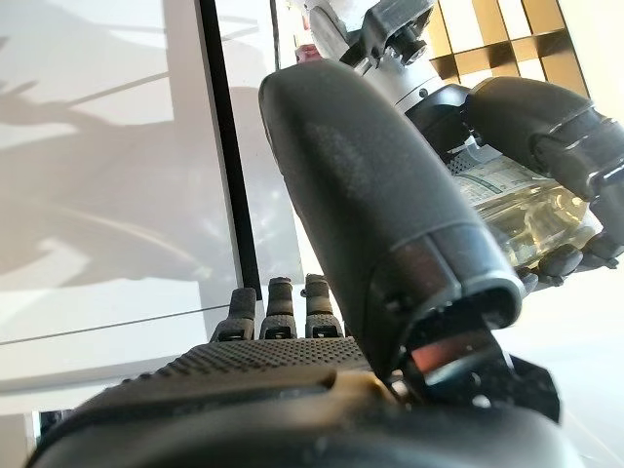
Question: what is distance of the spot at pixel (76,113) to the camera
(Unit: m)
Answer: 0.331 m

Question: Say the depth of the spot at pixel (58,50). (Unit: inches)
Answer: 13.1 in

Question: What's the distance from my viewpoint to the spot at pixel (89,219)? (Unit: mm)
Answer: 329 mm

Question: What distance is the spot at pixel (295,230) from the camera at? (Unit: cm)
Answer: 26.5 cm

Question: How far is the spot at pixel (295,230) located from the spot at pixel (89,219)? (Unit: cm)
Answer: 23.9 cm

